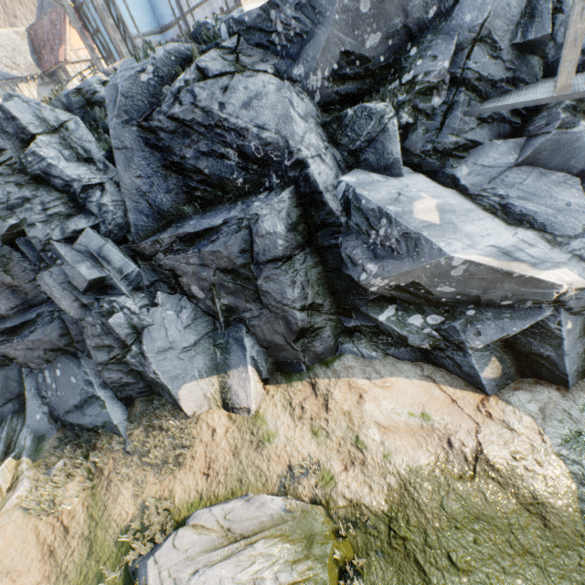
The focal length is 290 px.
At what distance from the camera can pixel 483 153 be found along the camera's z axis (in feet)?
25.2

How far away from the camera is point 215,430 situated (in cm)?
745

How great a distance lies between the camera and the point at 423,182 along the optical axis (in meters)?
7.38

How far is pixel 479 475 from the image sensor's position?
615cm

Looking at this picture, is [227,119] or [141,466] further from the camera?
[141,466]

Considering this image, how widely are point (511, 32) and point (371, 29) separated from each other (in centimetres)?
326

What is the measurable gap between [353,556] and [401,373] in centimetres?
413

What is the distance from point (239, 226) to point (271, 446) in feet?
17.1

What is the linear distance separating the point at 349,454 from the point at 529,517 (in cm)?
349

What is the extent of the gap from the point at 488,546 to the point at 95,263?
10.4 m

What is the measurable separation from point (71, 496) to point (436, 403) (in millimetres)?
9280

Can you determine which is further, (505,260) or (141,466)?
(141,466)

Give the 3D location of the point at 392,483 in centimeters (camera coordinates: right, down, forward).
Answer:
(211, 404, 618)

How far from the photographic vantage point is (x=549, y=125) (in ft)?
22.0

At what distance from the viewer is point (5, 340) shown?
27.6 feet

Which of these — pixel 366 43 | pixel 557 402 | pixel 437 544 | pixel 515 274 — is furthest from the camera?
pixel 557 402

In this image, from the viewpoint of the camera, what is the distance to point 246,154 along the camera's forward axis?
6.75 meters

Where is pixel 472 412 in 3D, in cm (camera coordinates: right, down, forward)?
(430, 288, 701)

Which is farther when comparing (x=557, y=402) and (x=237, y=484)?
(x=557, y=402)

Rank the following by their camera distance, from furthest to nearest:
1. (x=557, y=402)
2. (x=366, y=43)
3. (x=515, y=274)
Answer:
(x=557, y=402), (x=366, y=43), (x=515, y=274)

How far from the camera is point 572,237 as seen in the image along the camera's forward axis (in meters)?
6.78

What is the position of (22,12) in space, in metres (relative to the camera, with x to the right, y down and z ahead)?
(-60.49, -62.74, 65.50)

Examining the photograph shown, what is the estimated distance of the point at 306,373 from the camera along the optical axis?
805 centimetres
